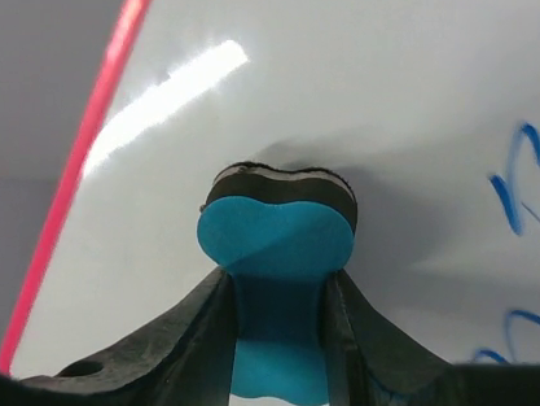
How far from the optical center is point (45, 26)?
37.6cm

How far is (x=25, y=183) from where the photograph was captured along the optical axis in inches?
26.13

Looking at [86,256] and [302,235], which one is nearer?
[302,235]

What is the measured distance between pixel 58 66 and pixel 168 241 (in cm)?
32.2

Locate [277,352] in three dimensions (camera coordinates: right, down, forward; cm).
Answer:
(0.2, 4.0, 13.6)

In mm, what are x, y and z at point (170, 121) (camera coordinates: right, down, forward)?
(-26, -22, 137)

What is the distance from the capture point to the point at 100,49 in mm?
413

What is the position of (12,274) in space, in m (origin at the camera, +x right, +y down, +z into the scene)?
(-0.307, 0.085, 0.620)

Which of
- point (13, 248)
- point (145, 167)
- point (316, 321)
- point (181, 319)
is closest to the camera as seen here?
point (181, 319)

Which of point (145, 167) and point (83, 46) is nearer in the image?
point (145, 167)

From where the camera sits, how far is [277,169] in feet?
0.442

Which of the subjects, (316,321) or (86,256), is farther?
(86,256)

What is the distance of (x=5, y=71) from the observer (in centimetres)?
42.5

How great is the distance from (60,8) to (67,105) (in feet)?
0.499

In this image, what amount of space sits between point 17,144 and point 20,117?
0.230 ft

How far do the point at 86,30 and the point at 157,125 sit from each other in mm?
289

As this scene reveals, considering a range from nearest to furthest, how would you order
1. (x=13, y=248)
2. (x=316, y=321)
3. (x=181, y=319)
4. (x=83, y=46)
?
(x=181, y=319)
(x=316, y=321)
(x=83, y=46)
(x=13, y=248)

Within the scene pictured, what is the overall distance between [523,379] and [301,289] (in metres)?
0.092

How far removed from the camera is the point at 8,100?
1.544 feet

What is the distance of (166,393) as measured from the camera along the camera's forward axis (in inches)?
2.69

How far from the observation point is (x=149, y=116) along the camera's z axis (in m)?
0.138

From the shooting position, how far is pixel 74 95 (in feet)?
1.569

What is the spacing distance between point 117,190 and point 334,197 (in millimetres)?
75
